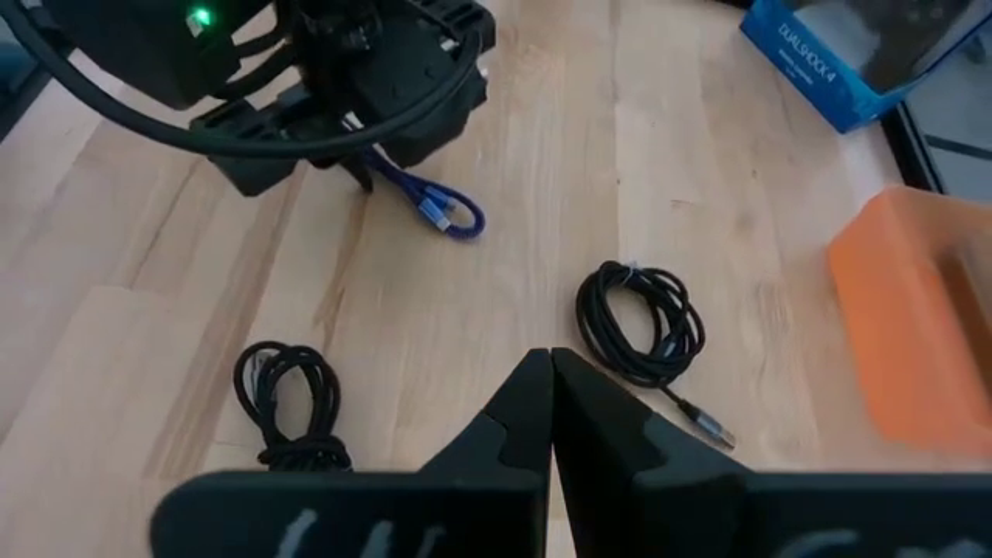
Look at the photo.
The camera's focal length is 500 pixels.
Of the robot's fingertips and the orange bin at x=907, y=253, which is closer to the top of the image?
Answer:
the orange bin at x=907, y=253
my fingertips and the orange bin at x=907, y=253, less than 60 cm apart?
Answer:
yes
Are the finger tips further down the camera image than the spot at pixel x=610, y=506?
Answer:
no
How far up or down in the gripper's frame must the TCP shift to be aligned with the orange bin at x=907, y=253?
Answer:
down: 4.5 cm
